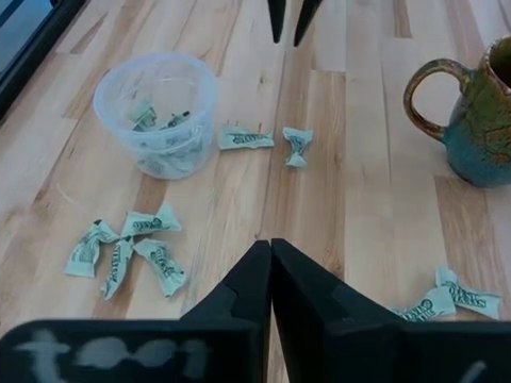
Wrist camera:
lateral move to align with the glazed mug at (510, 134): 19 cm to the right
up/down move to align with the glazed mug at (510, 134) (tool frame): 1 cm up
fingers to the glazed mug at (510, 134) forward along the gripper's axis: 17 cm
